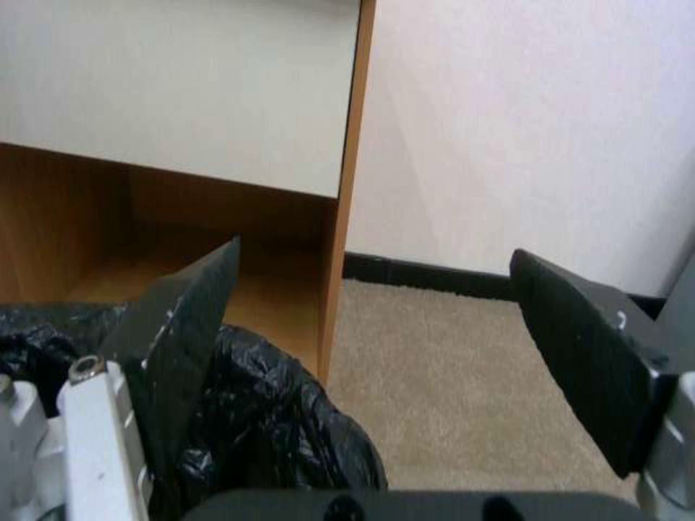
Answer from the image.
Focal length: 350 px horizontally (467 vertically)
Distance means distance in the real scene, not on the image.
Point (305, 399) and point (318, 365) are 291 millimeters apart.
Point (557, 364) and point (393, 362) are 549 millimeters apart.
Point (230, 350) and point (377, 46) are 526 millimeters apart.
